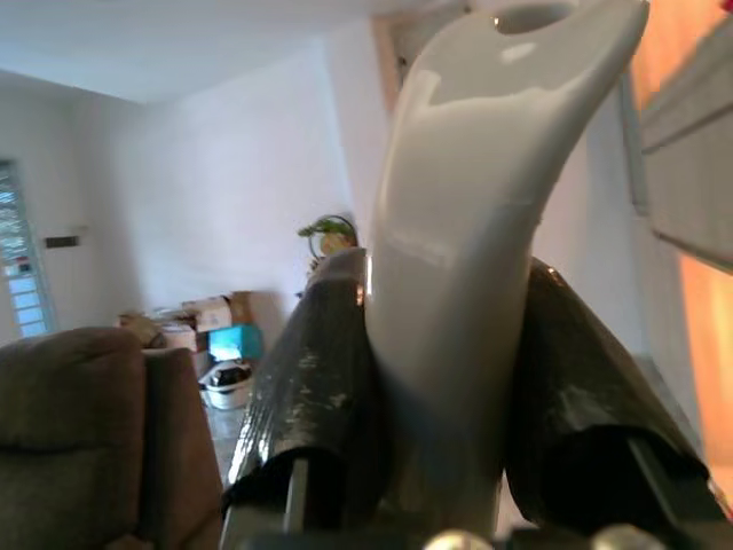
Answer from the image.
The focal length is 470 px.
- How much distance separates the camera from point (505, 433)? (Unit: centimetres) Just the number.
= 6.5
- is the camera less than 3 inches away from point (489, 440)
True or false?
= True.
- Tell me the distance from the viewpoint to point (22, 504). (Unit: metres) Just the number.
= 0.863
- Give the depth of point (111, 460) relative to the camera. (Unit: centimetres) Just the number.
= 88.2
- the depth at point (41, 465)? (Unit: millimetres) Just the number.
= 881
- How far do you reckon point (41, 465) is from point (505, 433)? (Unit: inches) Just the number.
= 43.1
